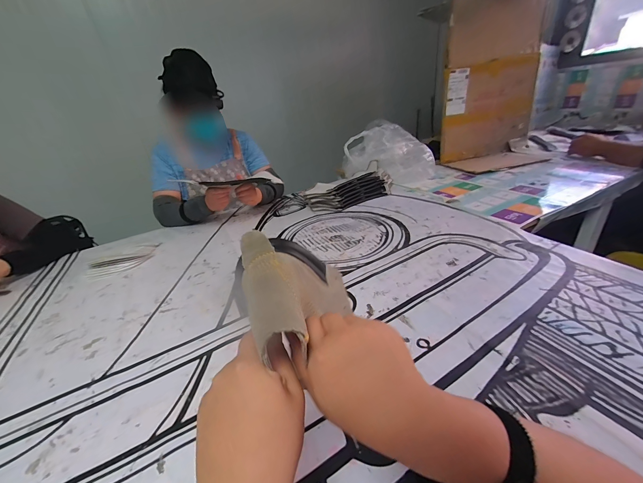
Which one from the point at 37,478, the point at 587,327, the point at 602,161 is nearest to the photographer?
the point at 37,478

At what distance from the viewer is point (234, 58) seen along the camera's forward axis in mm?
1852

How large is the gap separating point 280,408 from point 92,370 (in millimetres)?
504

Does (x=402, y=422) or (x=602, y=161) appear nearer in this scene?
(x=402, y=422)

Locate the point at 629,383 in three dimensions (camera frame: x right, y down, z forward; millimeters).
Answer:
(396, 183, 353)

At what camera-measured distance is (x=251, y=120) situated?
219.1 cm

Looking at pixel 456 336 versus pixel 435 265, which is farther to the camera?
pixel 435 265

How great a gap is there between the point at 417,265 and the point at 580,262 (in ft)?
1.03

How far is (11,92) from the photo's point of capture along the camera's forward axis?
1.52 meters

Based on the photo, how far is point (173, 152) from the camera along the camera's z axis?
3.429 ft

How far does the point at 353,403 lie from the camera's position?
18.4cm

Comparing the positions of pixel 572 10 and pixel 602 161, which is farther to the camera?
pixel 572 10

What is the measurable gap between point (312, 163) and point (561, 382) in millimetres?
2214

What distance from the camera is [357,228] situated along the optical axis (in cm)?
82.9

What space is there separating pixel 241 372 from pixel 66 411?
1.481 feet

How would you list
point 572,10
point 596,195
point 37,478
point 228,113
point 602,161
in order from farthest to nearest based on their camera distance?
1. point 228,113
2. point 572,10
3. point 602,161
4. point 596,195
5. point 37,478

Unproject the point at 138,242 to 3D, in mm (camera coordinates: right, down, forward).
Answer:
(-634, 2, 948)

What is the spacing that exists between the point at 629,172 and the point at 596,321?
0.69m

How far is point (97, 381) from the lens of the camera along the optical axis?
1.521 feet

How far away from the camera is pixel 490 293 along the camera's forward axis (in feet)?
1.73

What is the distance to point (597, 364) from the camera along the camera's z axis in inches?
14.93

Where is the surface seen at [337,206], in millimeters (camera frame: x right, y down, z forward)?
(58, -122, 968)

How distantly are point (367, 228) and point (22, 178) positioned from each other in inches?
87.55
